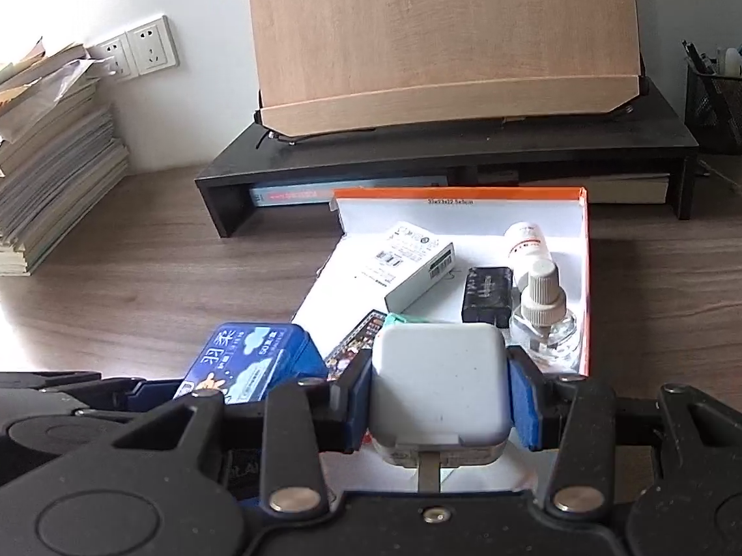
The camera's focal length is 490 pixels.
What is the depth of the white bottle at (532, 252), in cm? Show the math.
True size: about 3.3 cm
Edge pixels: (506, 261), (547, 247)
Size in pixels = sqrt((547 - 506)^2 + (261 - 247)^2) = 43 px
Depth = focal length * true size / size in pixels = 490 * 3.3 / 43 = 37.6 cm
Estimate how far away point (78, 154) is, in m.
0.611
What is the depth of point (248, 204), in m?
0.540
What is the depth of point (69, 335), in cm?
40.1
